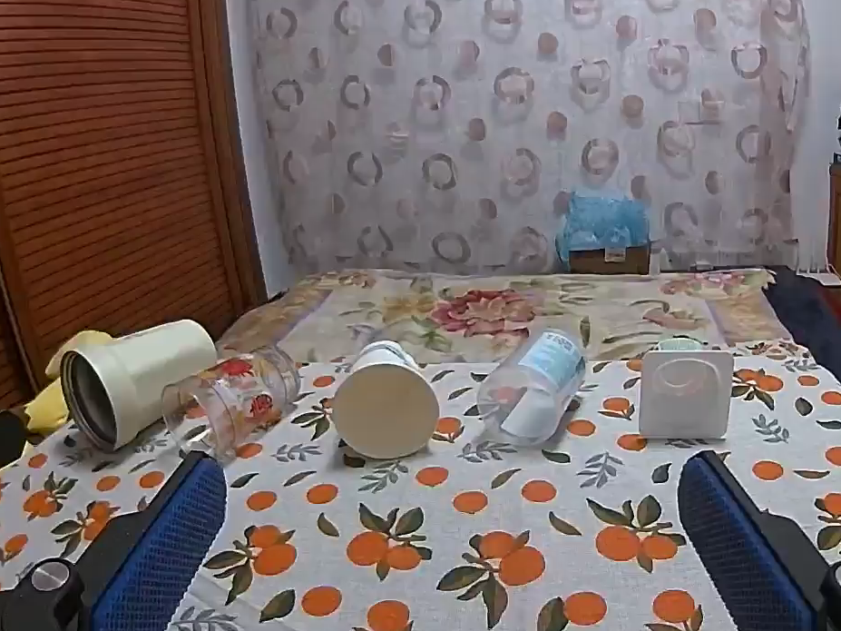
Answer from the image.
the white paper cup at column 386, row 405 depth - 362 millimetres
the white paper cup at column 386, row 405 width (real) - 70 millimetres
